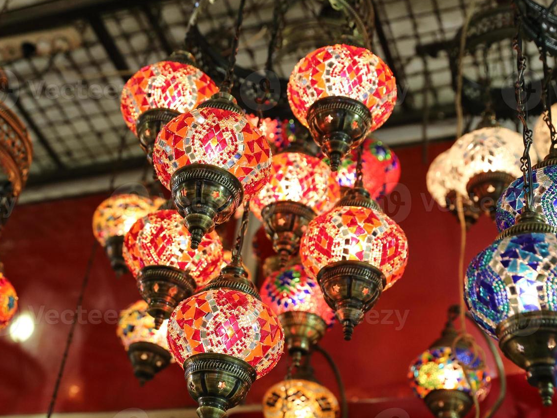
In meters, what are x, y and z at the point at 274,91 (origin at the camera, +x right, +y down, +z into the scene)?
(-0.02, -0.51, 3.23)

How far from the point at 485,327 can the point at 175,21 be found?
3.78 meters

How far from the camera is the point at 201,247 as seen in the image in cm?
262

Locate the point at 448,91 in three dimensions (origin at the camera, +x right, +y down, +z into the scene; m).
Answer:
(1.17, -0.81, 5.10)

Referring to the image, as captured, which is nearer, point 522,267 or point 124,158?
point 522,267

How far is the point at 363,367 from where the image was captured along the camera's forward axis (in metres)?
4.20

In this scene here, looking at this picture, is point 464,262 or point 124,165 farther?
point 124,165

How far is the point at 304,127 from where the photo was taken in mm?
3032

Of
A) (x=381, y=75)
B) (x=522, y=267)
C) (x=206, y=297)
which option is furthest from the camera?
(x=381, y=75)

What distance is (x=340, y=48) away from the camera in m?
2.52

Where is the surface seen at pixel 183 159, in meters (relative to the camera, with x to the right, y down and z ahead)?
(-0.27, -0.14, 2.15)

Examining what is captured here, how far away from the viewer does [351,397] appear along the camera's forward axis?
4.09m

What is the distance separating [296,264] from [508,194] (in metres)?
1.09

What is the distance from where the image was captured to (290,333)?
2.76 metres

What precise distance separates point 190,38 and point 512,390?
7.57 ft

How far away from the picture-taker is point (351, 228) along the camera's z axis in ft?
7.60

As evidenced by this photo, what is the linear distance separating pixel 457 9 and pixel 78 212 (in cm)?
318

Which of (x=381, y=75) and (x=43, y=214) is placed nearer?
(x=381, y=75)

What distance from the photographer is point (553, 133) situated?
6.85ft

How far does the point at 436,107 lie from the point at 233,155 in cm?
325

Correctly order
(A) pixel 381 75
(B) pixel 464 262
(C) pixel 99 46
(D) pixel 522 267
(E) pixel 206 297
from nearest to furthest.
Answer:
(D) pixel 522 267 < (E) pixel 206 297 < (A) pixel 381 75 < (B) pixel 464 262 < (C) pixel 99 46

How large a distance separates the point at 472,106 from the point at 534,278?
7.79 ft

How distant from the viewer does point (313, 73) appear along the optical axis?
8.18ft
